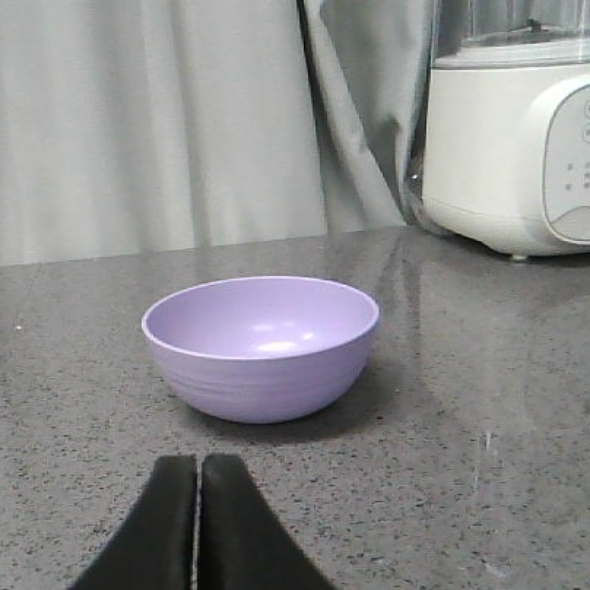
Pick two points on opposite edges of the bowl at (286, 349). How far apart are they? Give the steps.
Physical span ≈ 11.6 cm
Edge pixels: (151, 349), (370, 349)
Apparent span = 370 − 151 = 219 px
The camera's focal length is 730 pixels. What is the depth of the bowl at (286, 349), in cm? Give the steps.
Depth = focal length × physical span / apparent span = 730 × 11.6 / 219 = 38.7 cm
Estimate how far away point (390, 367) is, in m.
0.48
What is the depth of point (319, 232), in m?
0.82
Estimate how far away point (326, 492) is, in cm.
35.0
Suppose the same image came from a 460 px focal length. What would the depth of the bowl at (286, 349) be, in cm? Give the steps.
Depth = focal length × physical span / apparent span = 460 × 11.6 / 219 = 24.4 cm
